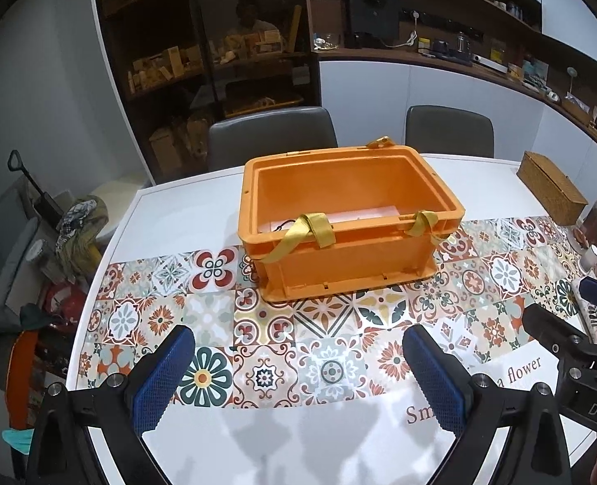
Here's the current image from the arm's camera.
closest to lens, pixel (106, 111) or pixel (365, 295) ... pixel (365, 295)
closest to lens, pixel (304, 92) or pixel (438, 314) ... pixel (438, 314)
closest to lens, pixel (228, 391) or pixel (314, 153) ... pixel (228, 391)
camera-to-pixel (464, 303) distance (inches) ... 13.6
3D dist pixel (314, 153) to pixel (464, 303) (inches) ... 13.9
